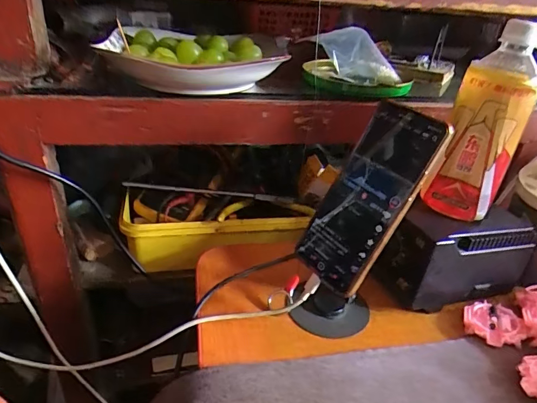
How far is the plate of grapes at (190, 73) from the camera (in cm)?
44.0
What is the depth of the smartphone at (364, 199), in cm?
36.2
